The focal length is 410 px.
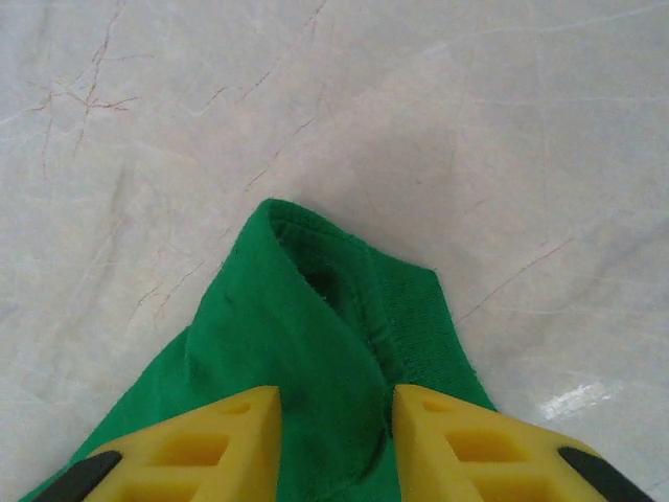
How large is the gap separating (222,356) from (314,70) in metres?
0.081

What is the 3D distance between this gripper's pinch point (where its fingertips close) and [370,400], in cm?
0.8

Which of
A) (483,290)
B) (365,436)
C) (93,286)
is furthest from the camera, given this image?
(93,286)

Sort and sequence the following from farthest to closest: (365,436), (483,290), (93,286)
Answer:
(93,286) > (483,290) > (365,436)

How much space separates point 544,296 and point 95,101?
0.146 metres

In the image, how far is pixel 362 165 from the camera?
11.7cm

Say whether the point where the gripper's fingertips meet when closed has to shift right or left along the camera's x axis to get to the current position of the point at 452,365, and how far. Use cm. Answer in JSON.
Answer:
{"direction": "right", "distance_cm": 3.3}

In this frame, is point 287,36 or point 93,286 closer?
point 287,36

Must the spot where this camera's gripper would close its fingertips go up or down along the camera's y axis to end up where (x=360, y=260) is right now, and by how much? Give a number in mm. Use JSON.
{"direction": "up", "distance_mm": 33}

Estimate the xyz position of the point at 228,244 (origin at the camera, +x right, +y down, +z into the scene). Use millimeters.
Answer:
(-32, -3, 128)

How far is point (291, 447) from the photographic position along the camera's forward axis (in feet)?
0.319

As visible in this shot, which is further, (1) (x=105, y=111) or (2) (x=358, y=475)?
(1) (x=105, y=111)

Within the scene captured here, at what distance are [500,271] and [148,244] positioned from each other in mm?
109

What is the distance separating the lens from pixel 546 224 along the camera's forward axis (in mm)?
112

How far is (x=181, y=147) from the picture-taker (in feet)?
0.409

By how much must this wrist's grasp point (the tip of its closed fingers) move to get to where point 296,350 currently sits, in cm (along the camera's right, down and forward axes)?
(-0.9, -1.2, 0.3)

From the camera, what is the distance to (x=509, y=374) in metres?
0.121

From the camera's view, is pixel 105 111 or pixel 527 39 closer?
pixel 527 39

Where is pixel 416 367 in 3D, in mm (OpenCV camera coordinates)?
(24, 31, 111)

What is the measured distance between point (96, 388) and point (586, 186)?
17.1 centimetres

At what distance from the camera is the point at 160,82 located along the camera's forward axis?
0.122m

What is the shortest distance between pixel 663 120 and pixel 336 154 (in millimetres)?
84

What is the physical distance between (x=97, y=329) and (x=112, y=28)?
9.7cm

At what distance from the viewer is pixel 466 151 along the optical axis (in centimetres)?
11.2

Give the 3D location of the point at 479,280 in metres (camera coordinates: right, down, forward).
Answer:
(0.043, 0.008, 0.118)

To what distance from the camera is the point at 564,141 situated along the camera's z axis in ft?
0.352

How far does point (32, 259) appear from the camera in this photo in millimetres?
141
